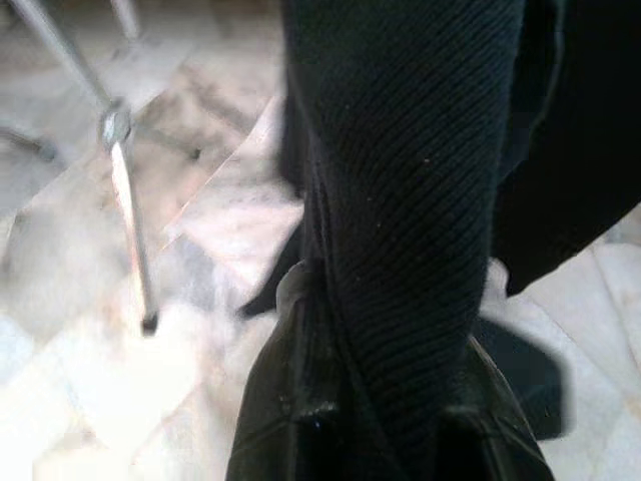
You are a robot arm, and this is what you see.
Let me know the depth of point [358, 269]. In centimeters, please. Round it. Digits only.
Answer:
6
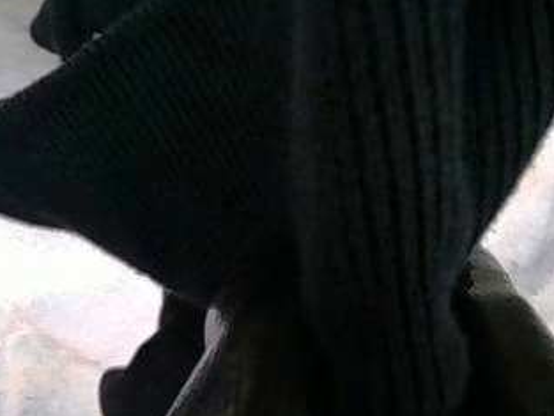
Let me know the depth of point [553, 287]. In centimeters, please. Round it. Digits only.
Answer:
92
